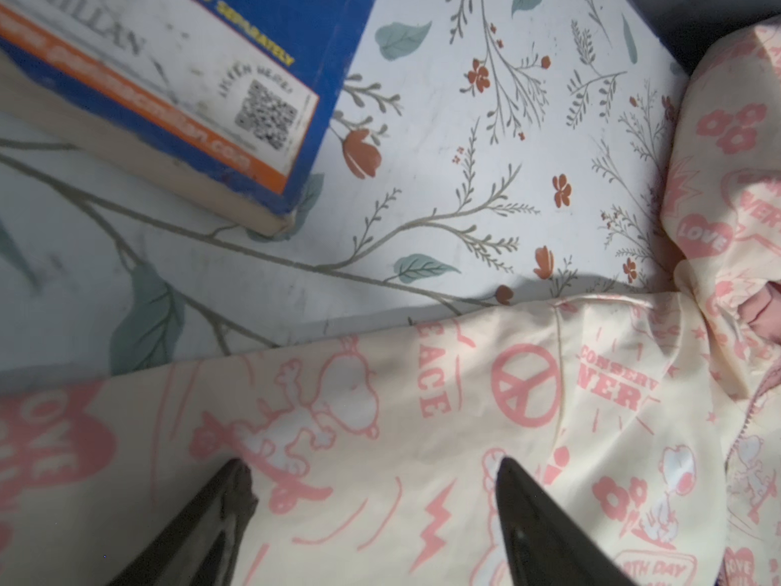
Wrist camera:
For the blue book at [146, 87] to get to the sleeve fabric at [409, 400], it must be dragged across the image to the right.
The depth of the sleeve fabric at [409, 400] relative to the blue book at [146, 87], from the camera's perspective: farther.
In image terms, the vertical direction the sleeve fabric at [409, 400] must move to reach the blue book at [146, 87] is up.
